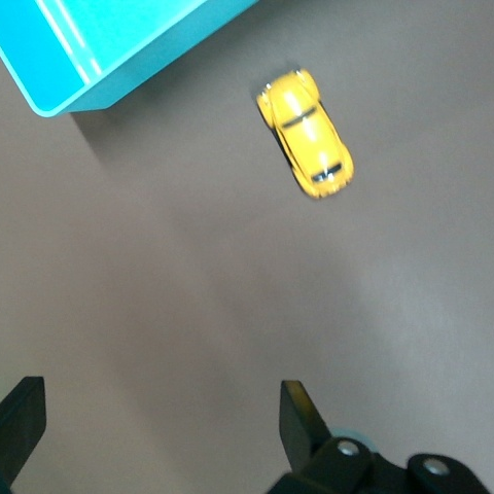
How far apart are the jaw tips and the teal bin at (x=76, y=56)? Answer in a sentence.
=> I estimate 332mm.
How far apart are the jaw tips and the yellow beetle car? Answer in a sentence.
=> I estimate 249mm.
